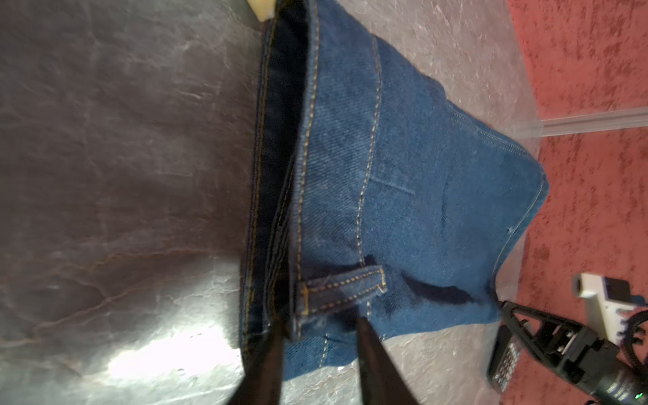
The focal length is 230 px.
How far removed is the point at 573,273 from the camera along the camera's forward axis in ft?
1.88

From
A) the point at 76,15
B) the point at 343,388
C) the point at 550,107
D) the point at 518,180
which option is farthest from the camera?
the point at 550,107

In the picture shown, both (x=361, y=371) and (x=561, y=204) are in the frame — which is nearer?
(x=361, y=371)

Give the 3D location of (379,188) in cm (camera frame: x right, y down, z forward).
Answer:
(3.5, -0.7, 13.8)

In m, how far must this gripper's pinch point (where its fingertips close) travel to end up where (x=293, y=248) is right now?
0.04

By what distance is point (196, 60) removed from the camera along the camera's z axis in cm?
10.5

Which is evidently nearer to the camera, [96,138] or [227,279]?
[96,138]

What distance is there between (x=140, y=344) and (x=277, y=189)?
0.09 metres

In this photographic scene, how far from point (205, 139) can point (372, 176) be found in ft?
0.29

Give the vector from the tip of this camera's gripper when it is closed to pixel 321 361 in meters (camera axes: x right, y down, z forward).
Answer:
(0.001, 0.035, 0.035)

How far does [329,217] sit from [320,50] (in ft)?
0.20

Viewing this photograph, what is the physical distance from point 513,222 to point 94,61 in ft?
1.50

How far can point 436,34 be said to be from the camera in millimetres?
237

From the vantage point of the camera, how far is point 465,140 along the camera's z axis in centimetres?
25.7

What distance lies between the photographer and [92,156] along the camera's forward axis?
8.6 centimetres

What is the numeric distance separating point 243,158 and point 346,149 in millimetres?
56

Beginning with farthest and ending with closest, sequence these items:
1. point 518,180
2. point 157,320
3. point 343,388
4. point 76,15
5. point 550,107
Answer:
point 550,107 → point 518,180 → point 343,388 → point 157,320 → point 76,15

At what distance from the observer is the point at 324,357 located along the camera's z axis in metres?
0.13

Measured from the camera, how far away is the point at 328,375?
0.17 meters

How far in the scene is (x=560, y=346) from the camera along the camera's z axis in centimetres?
29.0

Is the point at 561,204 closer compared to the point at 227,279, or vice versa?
the point at 227,279

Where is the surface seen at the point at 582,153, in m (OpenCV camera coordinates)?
(0.698, -0.120, 0.610)

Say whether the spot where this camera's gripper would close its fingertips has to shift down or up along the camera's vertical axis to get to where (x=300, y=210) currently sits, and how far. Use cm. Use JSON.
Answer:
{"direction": "up", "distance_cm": 4.7}

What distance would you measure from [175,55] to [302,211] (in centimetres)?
8.5

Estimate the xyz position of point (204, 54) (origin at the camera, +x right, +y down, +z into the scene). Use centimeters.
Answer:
(-5.5, -6.4, 10.7)

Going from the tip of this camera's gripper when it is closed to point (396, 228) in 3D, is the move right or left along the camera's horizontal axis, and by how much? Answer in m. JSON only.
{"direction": "right", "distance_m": 0.053}

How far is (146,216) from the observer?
9.8cm
